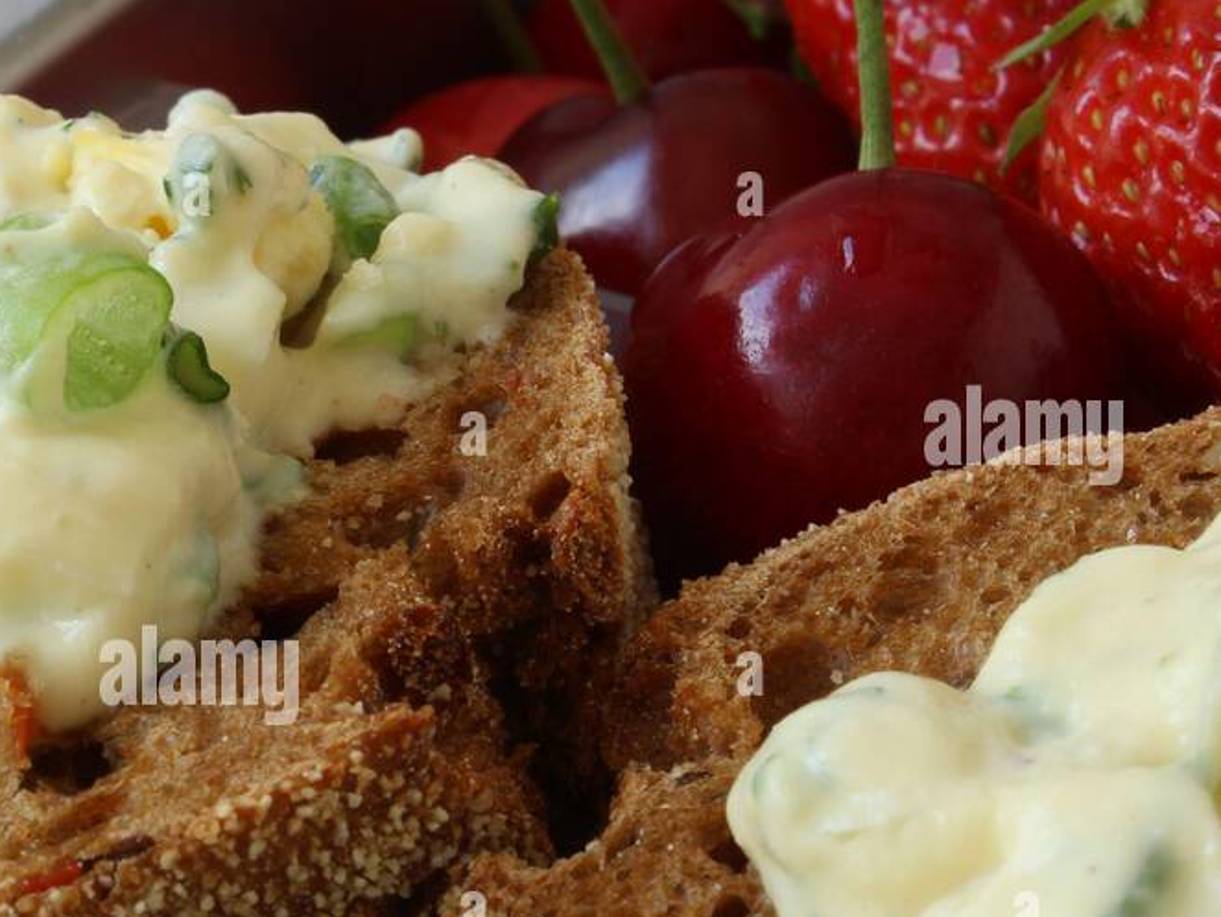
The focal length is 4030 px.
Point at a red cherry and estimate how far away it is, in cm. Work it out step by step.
Location: (845, 351)
Edges: (633, 456), (1070, 246)
Size in pixels = √((1070 - 633)² + (456 - 246)²) = 485 px
True size ≈ 2.9 cm
Depth = focal length × true size / size in pixels = 4030 × 2.9 / 485 = 24.1 cm
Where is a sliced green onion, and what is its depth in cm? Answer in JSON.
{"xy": [52, 320], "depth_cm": 20.9}
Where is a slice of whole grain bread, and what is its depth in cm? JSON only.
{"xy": [133, 838], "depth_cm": 20.3}
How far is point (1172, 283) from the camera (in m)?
0.247
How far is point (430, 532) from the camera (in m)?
0.221
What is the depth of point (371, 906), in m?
0.208
